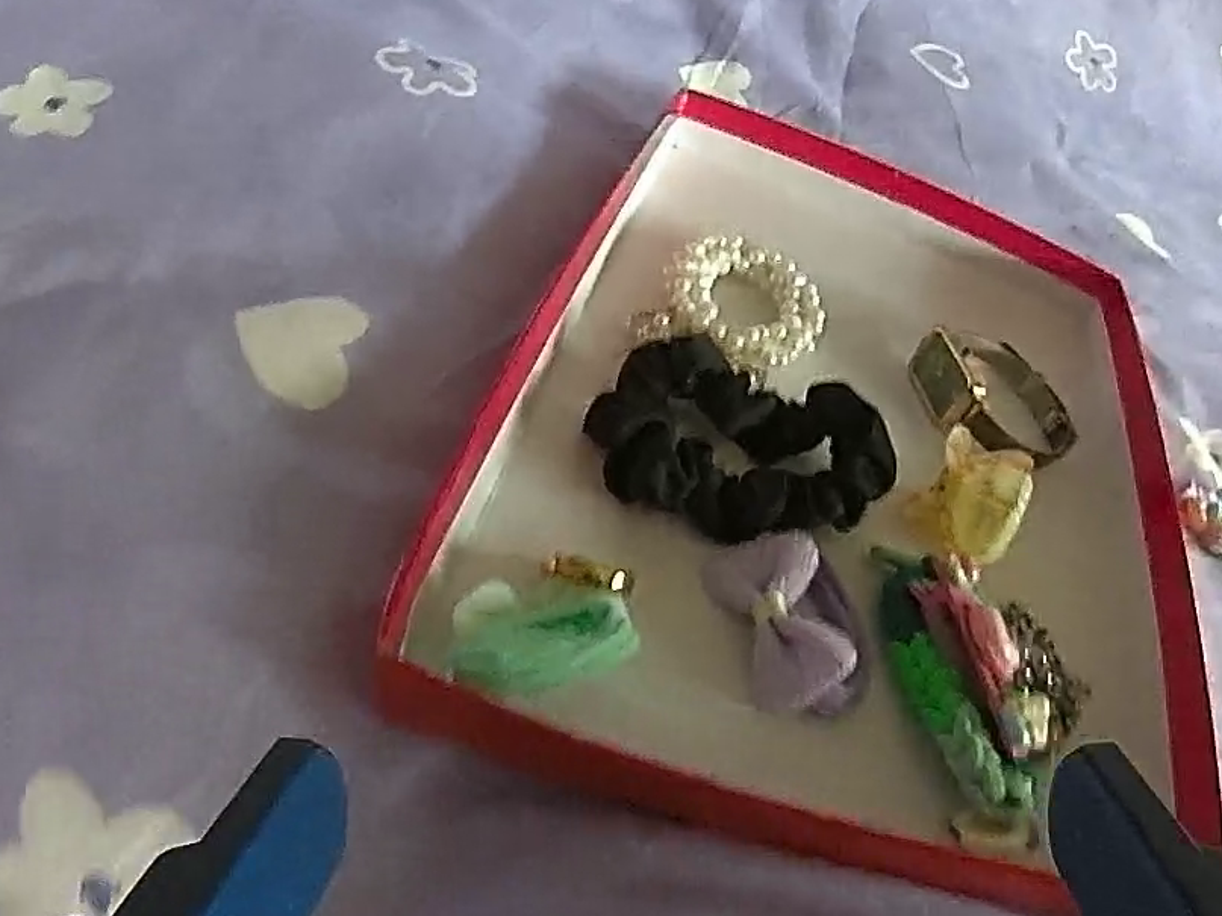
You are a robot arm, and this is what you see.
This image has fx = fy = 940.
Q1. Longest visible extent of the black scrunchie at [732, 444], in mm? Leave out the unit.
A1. 84

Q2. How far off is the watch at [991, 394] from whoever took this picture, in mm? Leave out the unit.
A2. 333

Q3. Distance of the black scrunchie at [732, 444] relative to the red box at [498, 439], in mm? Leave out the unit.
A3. 70

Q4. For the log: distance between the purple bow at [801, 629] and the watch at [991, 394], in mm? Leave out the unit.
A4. 156

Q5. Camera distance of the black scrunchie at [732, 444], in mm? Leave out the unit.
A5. 270

